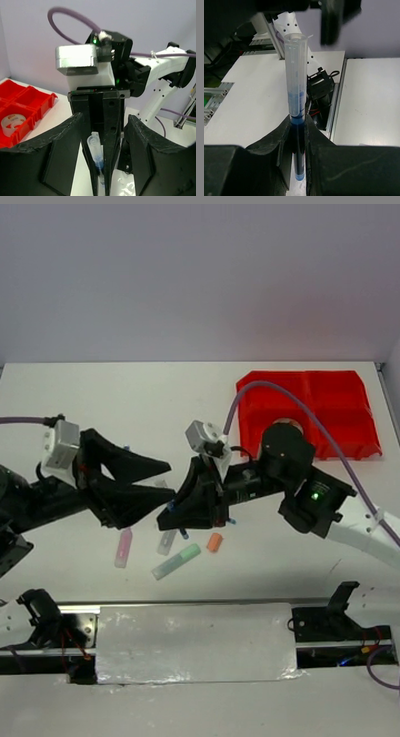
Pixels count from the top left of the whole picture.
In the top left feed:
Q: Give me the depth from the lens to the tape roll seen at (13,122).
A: approx. 0.665 m
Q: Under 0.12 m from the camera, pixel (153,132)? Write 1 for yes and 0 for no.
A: 1
